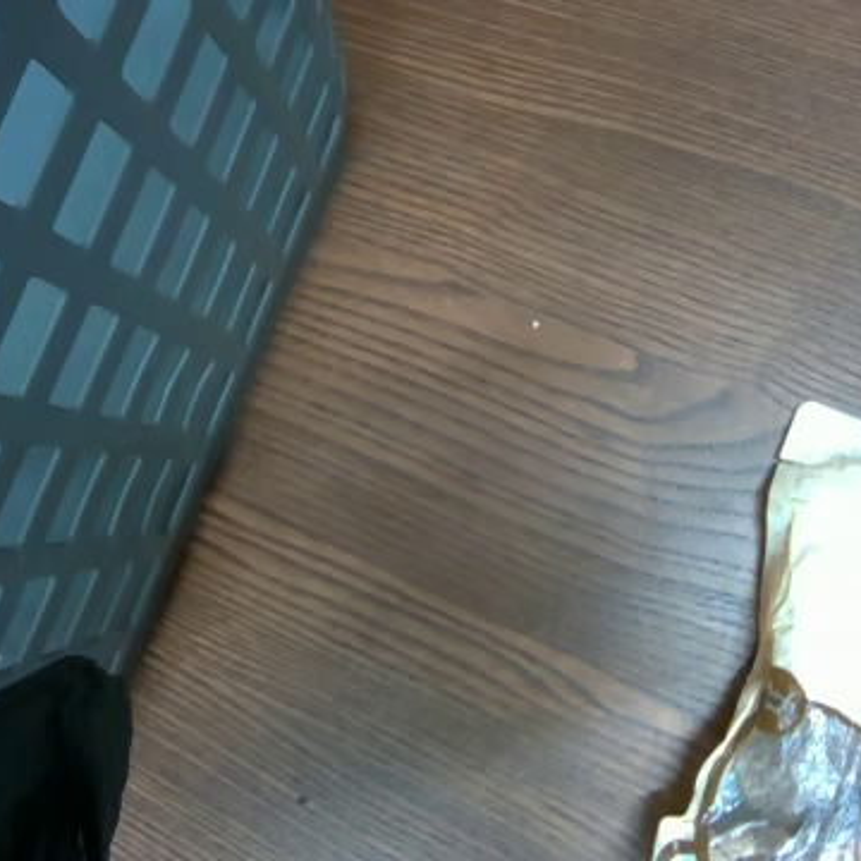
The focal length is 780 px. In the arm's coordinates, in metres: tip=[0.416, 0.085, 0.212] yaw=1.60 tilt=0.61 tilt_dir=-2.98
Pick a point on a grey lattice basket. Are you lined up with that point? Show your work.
Grey lattice basket: pixel (32, 171)
Spot straight below the gripper: (536, 597)
Gap right in the image ≈ -0.093 m
Gap up in the image ≈ 0.092 m
Image right, in the arm's axes = (cos(yaw), sin(yaw)) = (cos(1.60), sin(1.60)) = (-0.029, 1.000)
Image up, in the arm's axes = (-sin(yaw), cos(yaw)) = (-1.000, -0.029)
Move = gap right × image right + gap up × image up = -0.093 × (-0.029, 1.000) + 0.092 × (-1.000, -0.029) = (-0.089, -0.096) m
Target = tip + move = (0.416, 0.085) + (-0.089, -0.096) = (0.327, -0.011) m
Length of the move = √((-0.089)² + (-0.096)²) = 0.131 m
Lined up (within 0.02 m)? 0.131 ≥ 0.02, so no
